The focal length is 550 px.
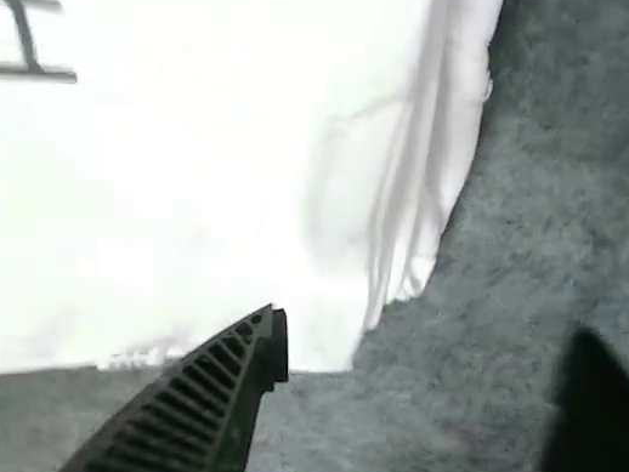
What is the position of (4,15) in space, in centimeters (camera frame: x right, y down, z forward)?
(-6.8, -4.9, 12.4)

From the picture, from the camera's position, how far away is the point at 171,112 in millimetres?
136

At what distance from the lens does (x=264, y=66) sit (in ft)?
0.417

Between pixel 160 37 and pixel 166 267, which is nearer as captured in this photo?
pixel 160 37

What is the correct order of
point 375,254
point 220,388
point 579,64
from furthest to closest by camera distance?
1. point 375,254
2. point 579,64
3. point 220,388

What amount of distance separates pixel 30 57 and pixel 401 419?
0.507 ft

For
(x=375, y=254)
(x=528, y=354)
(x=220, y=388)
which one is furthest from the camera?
(x=528, y=354)

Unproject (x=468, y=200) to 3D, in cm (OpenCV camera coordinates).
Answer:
(4.0, -0.9, 14.2)

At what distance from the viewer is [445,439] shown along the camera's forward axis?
19.5 centimetres

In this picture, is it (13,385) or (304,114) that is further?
(13,385)

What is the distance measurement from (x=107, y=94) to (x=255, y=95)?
36 mm

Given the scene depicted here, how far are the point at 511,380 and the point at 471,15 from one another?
115mm

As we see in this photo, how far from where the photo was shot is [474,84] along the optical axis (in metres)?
0.125

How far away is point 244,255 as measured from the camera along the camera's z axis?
154 mm

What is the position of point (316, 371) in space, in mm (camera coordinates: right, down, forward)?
(1, 44, 177)

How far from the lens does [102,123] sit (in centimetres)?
13.8

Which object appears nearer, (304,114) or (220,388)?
(220,388)

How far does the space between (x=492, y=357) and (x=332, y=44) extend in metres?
0.108

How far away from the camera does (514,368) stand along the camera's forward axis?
6.87 inches

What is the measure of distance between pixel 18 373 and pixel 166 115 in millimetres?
110

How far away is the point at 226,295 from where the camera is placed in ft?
0.529

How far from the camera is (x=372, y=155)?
134mm

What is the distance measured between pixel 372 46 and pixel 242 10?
0.029 metres
